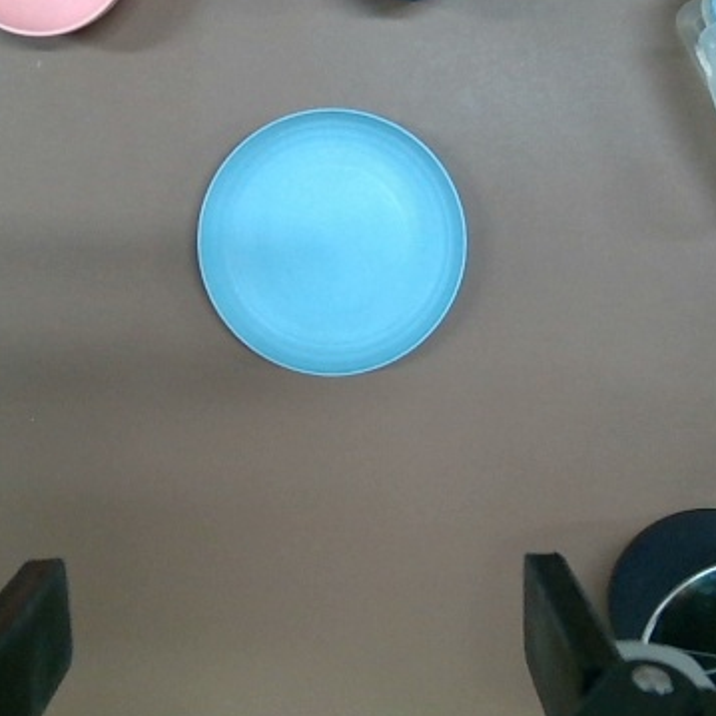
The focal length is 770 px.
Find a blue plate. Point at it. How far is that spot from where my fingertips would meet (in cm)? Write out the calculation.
Where the fingertips would meet: pixel (299, 565), depth ≈ 16.4 cm
Blue plate: pixel (334, 242), depth ≈ 59.3 cm
Forward = object depth - fingertip depth = 59.3 - 16.4 = 42.9 cm
Right of the fingertips ≈ -0.1 cm
Down from the fingertips ≈ -9.2 cm
Distance = √(forward² + right² + down²) = √(42.9² + (-0.1)² + (-9.2)²) = 43.9 cm
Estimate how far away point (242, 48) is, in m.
0.575
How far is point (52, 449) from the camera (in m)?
0.623
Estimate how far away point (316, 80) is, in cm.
57.8
